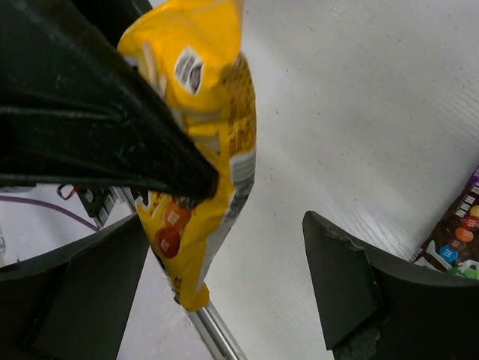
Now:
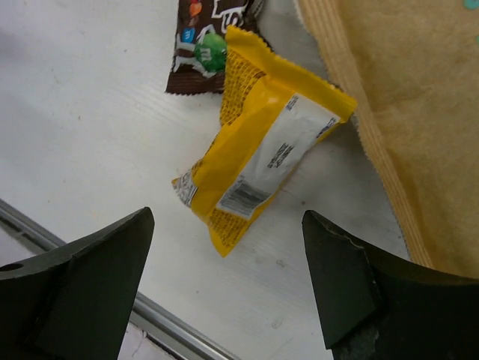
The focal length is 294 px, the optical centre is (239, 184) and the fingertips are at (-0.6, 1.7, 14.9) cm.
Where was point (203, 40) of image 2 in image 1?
[464, 270]
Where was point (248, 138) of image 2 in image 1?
out of view
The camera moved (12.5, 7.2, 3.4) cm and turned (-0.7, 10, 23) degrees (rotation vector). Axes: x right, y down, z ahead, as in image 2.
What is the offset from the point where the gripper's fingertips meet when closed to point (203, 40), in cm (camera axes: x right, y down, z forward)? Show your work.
Match in image 1: (464, 270)
Lens distortion: small
With the camera's turn undone = (464, 270) rotated by (0.7, -10, -23) degrees = (405, 182)
Shift in x = 405 - 203 = 202 px
Pixels from centre = 405 - 239 = 166 px
Depth = (focal length · move right - pixels from centre · move ahead) / shift = (294 · 12.5 - 166 · 3.4) / 202 = (3675 - 564.4) / 202 = 3110.6 / 202 = 15.4 cm
Right of the camera = (x - centre x) · depth / focal length = (203 - 239) · 15.4 / 294 = -1.9 cm
Down from the camera = (y - centre y) · depth / focal length = (40 - 184) · 15.4 / 294 = -7.5 cm
From the fingertips = (right, down, depth) - fingertips = (-1.9, -7.5, 15.4) - (-0.6, 1.7, 14.9) = (-1.3, -9.2, 0.5) cm
Would the fingertips close on that exact spot? no
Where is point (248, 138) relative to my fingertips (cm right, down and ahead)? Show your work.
Match in image 1: out of view, so can't triangulate
Depth by eye ≈ 13.0 cm
Right of the camera = (x - centre x) · depth / focal length = (248 - 239) · 13.0 / 294 = 0.4 cm
Down from the camera = (y - centre y) · depth / focal length = (138 - 184) · 13.0 / 294 = -2.0 cm
From the fingertips = (right, down, depth) - fingertips = (0.4, -2.0, 13.0) - (-0.6, 1.7, 14.9) = (1.0, -3.7, -1.9) cm
Would the fingertips close on that exact spot? no
